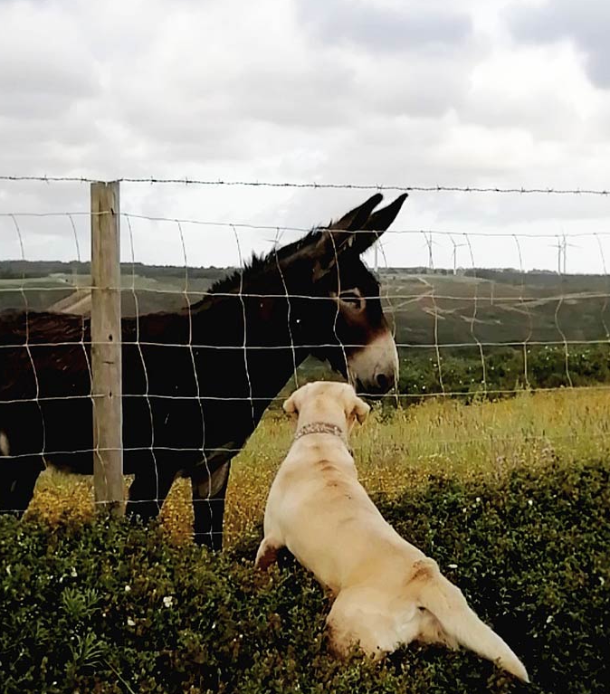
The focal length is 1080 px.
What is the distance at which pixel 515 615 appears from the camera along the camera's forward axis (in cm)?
620

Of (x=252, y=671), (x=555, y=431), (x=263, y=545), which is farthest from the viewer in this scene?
(x=555, y=431)

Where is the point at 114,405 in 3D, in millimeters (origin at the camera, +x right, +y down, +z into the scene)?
(-1118, 346, 6373)

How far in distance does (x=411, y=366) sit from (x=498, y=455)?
1147 mm

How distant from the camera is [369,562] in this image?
5577 mm

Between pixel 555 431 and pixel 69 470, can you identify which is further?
pixel 555 431

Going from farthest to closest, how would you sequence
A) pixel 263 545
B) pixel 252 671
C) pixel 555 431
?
pixel 555 431
pixel 263 545
pixel 252 671

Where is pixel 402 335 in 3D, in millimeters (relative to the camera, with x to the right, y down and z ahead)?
(624, -75, 6924)

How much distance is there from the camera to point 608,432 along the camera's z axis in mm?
8059

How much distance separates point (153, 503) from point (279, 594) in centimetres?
109

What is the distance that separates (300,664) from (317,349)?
2.15 m

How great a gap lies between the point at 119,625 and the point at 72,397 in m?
1.72

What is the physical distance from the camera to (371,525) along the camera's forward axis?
5820mm

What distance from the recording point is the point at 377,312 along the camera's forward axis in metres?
6.69

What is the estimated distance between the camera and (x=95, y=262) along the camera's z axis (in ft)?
20.6

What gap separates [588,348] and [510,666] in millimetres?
3238

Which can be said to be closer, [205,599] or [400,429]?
[205,599]

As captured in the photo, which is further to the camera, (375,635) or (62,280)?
(62,280)

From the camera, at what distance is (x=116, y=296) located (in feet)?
20.7

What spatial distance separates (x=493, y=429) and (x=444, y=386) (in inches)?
24.6

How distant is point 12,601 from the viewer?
5.03 m

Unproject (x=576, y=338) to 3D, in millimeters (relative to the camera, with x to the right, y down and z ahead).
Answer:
(1969, -60, 7801)

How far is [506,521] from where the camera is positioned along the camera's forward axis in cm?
720
